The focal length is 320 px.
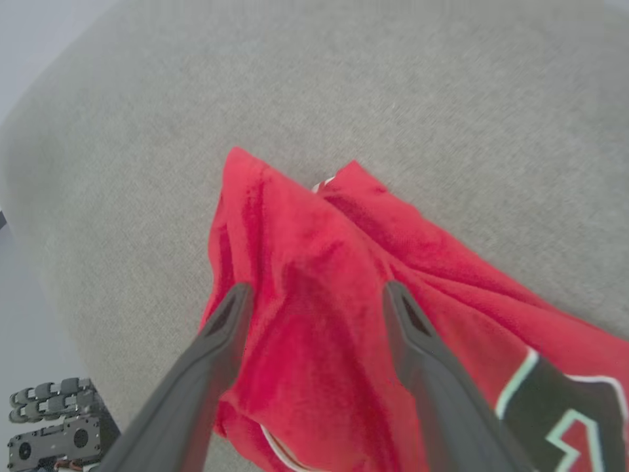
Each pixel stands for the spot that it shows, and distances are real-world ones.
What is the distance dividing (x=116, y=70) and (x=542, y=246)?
1.309 ft

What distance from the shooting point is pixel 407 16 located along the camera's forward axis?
25.8 centimetres

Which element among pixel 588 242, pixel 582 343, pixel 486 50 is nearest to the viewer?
pixel 582 343

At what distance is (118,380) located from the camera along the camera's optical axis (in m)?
0.226

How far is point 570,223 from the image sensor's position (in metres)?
0.175

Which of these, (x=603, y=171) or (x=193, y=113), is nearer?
(x=603, y=171)

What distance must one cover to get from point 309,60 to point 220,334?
0.794ft

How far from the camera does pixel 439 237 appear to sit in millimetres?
174

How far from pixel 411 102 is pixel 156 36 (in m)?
0.280

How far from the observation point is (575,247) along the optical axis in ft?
0.559

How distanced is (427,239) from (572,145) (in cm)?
11.0

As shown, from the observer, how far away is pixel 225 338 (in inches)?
3.31

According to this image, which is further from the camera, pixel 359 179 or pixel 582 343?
pixel 359 179

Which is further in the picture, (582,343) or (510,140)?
(510,140)

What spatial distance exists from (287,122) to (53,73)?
1.120 ft

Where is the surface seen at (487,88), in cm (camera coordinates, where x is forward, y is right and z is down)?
(21.6, 11.7, -9.9)

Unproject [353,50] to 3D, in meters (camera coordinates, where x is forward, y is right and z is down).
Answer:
(0.253, 0.031, -0.146)

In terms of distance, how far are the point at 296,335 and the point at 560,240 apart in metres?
0.149

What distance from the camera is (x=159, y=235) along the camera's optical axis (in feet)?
0.791

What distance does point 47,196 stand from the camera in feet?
0.988

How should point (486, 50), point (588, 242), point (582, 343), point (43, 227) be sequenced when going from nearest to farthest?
point (582, 343) → point (588, 242) → point (486, 50) → point (43, 227)

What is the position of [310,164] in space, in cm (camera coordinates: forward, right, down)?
(22.1, -0.3, -4.8)

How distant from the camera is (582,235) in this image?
17.2cm
